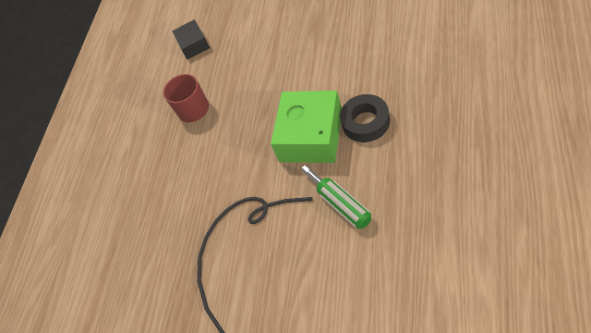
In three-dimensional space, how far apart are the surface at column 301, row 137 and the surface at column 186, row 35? 11.5 inches
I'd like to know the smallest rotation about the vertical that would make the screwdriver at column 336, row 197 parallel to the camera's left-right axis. 49 deg
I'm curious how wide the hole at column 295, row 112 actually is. 0.9 inches
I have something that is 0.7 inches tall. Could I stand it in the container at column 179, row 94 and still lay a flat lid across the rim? yep
